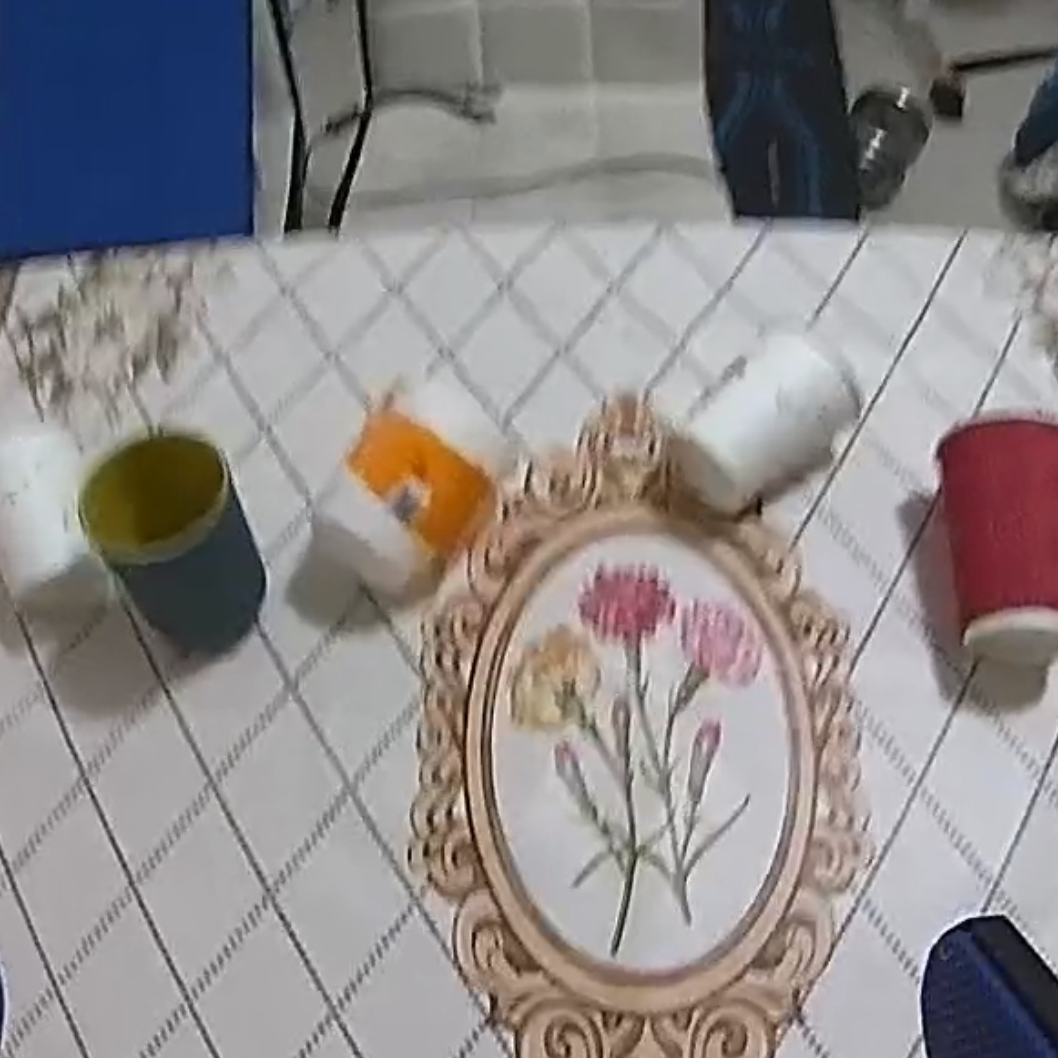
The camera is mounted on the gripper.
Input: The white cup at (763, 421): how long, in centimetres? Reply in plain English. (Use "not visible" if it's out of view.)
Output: The estimated length of the white cup at (763, 421) is 10.6 centimetres.
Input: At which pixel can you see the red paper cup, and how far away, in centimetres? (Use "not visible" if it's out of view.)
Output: (1015, 539), 48.4 centimetres
